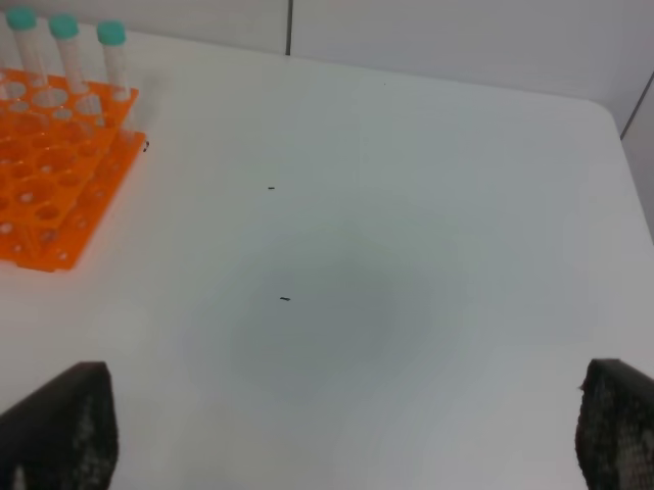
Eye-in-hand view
Say the depth of the spot at pixel (356,435). (in millimetres) A rough figure will do. Reply in plain English. -> The distance from the camera to the spot at pixel (356,435) is 408 millimeters.
need distance the spot at pixel (625,385) to the spot at pixel (0,248)
(in millimetres) A rough figure will do. Reply in plain English. -> The distance of the spot at pixel (625,385) from the spot at pixel (0,248) is about 468 millimeters.
Can you tell if the spot at pixel (114,115) is closer to the camera than the spot at pixel (111,366)? Answer yes or no. -> no
The spot at pixel (111,366) from the spot at pixel (115,95), distance, in millimetres? A rough figure will do. Reply in plain English. -> As the crow flies, the spot at pixel (111,366) to the spot at pixel (115,95) is 231 millimeters.
Straight-line distance, the spot at pixel (526,175) to the spot at pixel (356,435), in millimetres? A rough figure will do. Reply in plain English. -> A string stretched from the spot at pixel (526,175) to the spot at pixel (356,435) would measure 324 millimeters.
whether the spot at pixel (625,385) is farther from the viewer than the spot at pixel (0,248)
Answer yes or no. -> no
Depth check: is the spot at pixel (115,95) in front of the spot at pixel (526,175) from the camera's point of view? Answer yes or no. -> yes
